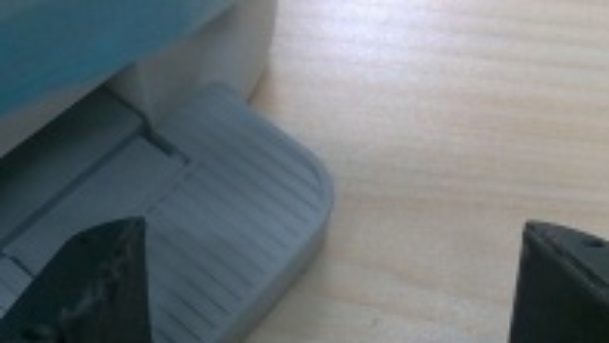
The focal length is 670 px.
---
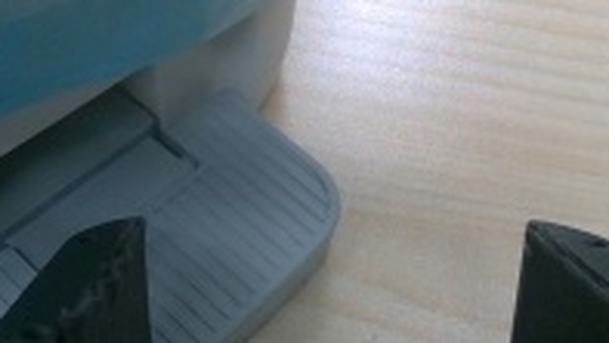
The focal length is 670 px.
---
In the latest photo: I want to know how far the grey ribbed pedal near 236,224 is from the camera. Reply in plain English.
The distance from the camera to the grey ribbed pedal near 236,224 is 111 millimeters.
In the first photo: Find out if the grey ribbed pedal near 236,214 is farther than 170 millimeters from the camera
No
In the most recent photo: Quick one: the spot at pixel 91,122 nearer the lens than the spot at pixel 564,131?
Yes
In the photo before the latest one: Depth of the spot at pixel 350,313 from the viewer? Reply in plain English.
The distance from the camera to the spot at pixel 350,313 is 126 millimeters.
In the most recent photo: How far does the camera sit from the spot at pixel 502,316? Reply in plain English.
The distance between the lens and the spot at pixel 502,316 is 129 millimeters.
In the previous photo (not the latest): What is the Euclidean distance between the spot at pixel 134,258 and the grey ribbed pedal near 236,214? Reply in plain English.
The distance separating the spot at pixel 134,258 and the grey ribbed pedal near 236,214 is roughly 27 millimeters.
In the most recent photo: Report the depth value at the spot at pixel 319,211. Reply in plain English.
Measured from the camera, the spot at pixel 319,211 is 114 millimeters away.
